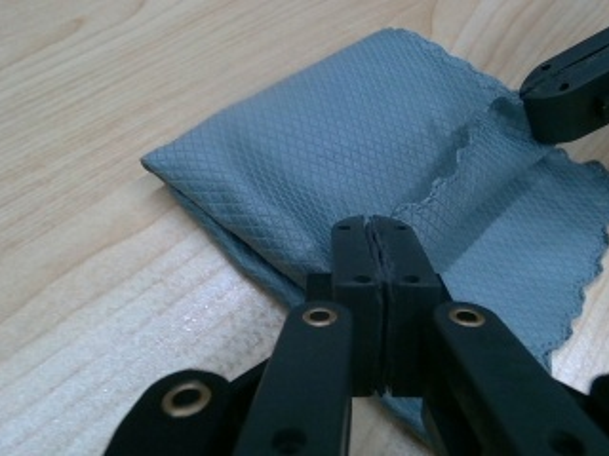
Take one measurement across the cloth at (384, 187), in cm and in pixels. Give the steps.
True span ≈ 12.9 cm
Edges: (239, 103), (581, 302)
Span in the image = sqrt((581 - 239)^2 + (302 - 103)^2) = 396 px
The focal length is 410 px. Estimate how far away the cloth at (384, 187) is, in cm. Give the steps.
Distance = focal length * true span / span in the image = 410 * 12.9 / 396 = 13.4 cm
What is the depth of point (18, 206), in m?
0.132
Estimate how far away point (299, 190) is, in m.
0.117
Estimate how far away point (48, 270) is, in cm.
12.2
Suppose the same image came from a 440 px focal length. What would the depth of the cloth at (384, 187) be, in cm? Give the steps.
Distance = focal length * true span / span in the image = 440 * 12.9 / 396 = 14.3 cm
